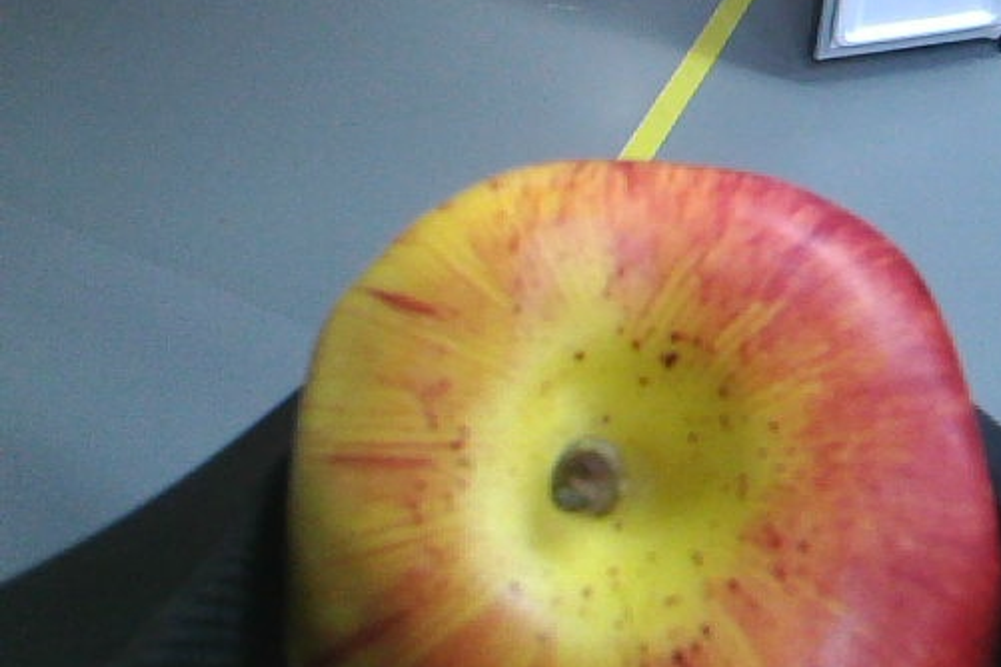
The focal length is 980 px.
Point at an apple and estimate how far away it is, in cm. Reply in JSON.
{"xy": [642, 442], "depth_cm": 9.2}
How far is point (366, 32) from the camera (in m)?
1.948
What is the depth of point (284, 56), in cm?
190.6
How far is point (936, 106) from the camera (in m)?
1.751
